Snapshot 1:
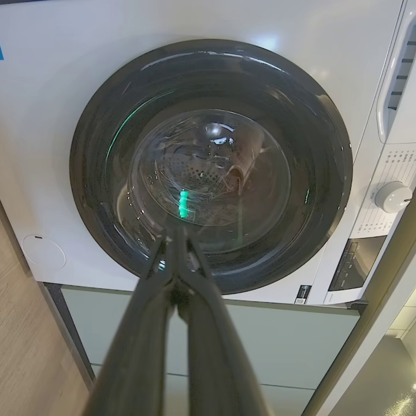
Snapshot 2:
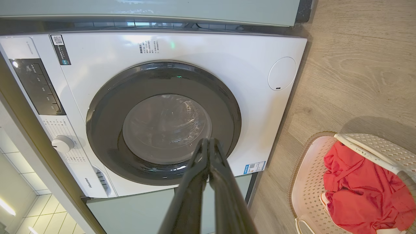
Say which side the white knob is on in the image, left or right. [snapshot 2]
Left.

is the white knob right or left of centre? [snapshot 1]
Right.

